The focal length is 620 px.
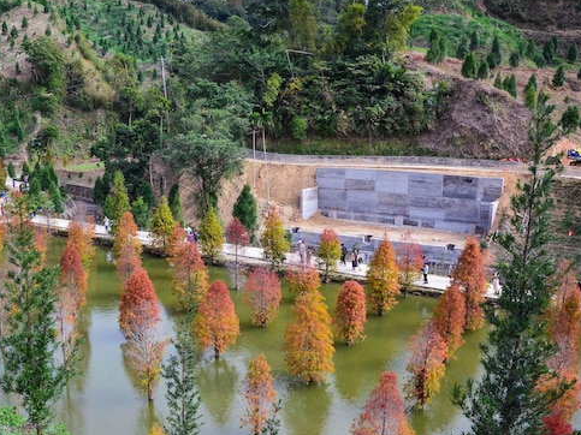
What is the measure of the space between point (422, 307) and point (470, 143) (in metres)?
17.2

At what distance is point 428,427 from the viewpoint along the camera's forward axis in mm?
20174

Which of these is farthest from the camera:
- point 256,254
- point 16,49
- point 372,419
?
point 16,49

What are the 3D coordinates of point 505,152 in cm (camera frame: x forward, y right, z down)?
(4172, 1425, -434)

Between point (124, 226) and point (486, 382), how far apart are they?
73.2ft

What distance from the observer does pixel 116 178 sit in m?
37.4

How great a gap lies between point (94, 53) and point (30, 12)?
11.3 metres

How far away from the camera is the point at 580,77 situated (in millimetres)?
49538

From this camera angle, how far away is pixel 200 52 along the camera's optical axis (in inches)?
2066

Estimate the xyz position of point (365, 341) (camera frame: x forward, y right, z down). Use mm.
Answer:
(25651, 3068, 5133)

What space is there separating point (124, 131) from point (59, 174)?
11.3 meters

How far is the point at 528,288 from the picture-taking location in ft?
44.8

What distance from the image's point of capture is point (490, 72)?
49936mm

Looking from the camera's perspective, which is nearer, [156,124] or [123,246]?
[123,246]

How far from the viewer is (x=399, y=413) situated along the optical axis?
56.3 feet

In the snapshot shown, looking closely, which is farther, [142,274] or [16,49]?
[16,49]

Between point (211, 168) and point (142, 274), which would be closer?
point (142, 274)

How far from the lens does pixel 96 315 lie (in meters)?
28.3

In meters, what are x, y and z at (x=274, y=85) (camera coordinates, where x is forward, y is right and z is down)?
(46.11, -1.17, -9.76)

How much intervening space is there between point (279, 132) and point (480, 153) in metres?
14.6

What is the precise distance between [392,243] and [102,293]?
52.3ft

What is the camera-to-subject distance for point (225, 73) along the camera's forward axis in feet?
162

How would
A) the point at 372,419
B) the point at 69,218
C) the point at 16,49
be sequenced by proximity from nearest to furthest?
the point at 372,419
the point at 69,218
the point at 16,49
